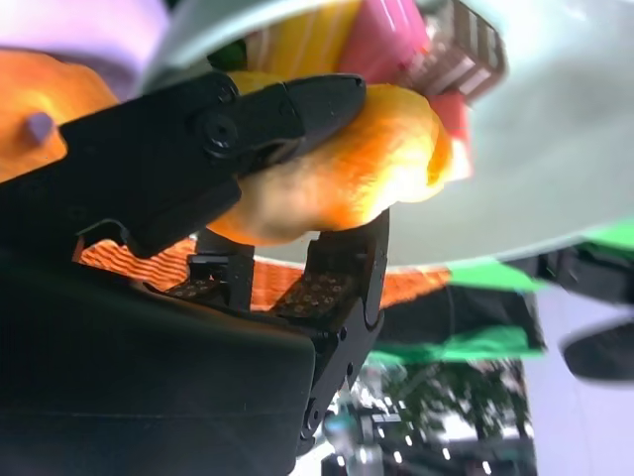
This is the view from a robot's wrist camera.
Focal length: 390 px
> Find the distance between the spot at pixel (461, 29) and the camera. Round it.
15 centimetres.
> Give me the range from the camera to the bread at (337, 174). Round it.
10 centimetres.
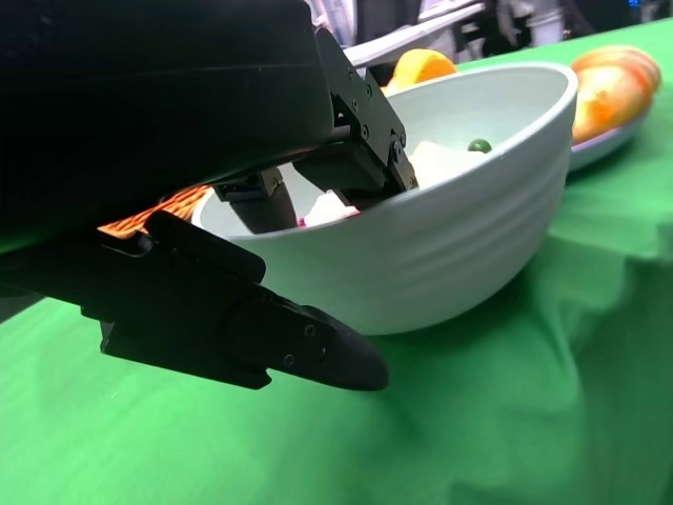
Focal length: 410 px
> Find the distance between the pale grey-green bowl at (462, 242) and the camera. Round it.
15 centimetres.
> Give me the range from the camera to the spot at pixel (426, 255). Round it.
15 centimetres.
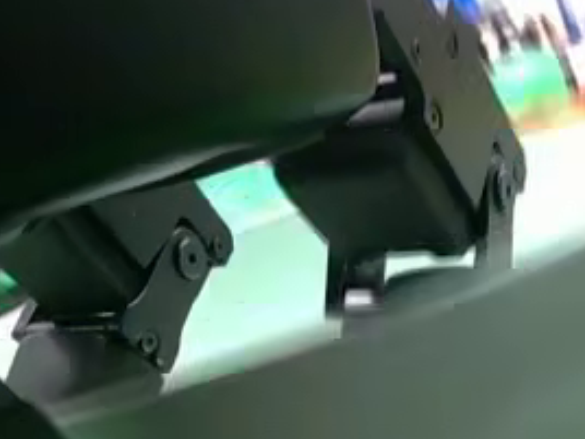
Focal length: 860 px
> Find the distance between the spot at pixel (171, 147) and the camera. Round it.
6 centimetres.
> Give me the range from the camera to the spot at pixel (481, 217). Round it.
11 centimetres.
